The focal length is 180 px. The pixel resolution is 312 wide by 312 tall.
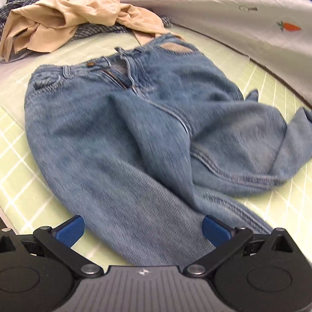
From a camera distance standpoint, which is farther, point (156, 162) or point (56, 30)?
point (56, 30)

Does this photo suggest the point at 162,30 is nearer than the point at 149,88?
No

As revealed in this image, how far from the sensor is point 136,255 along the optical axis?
133 mm

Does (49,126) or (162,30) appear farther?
(162,30)

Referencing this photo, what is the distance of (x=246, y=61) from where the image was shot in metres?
0.413

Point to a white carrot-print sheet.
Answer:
[288, 35]

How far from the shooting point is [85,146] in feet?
0.585

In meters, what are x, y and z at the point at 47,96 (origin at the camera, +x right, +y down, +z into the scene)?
(-0.145, -0.084, 0.200)

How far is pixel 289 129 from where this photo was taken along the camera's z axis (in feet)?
0.759

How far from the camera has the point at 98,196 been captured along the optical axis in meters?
0.151

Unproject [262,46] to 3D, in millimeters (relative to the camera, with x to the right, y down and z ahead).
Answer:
(349, -355, 411)

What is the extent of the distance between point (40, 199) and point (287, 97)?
0.556m

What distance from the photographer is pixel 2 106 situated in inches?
8.38

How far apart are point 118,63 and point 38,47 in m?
0.247

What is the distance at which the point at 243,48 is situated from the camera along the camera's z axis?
18.16 inches

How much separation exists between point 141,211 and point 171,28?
21.71 inches

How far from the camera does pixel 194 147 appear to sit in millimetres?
187

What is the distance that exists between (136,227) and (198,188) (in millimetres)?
72
